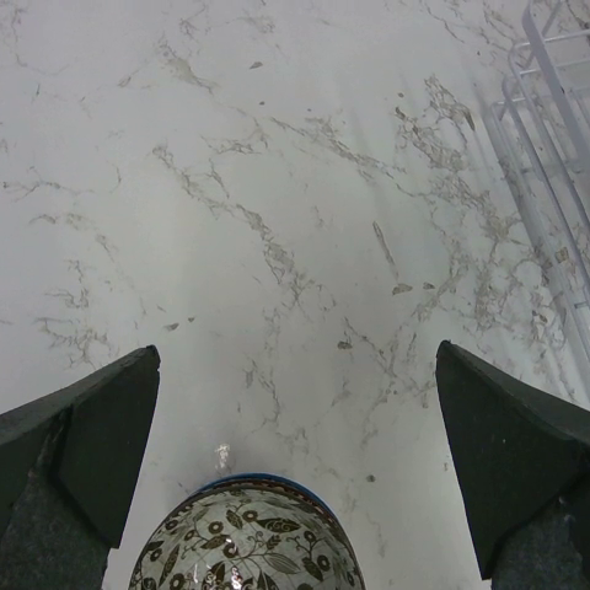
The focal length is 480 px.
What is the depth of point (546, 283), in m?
0.371
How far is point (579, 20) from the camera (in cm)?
43.5
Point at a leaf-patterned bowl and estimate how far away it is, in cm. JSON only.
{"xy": [252, 531], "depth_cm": 27.6}
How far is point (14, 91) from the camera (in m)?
0.395
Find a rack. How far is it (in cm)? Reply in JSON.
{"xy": [585, 150], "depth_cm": 27.4}
